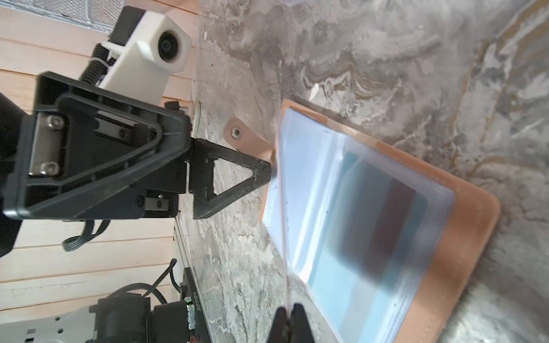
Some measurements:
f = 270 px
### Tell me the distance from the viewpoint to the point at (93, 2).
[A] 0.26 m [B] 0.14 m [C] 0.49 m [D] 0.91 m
[C] 0.49 m

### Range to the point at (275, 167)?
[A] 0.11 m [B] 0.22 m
[B] 0.22 m

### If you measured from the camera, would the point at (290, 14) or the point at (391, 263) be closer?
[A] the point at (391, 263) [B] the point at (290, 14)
[A] the point at (391, 263)

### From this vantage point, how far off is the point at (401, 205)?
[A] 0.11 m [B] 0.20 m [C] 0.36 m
[A] 0.11 m

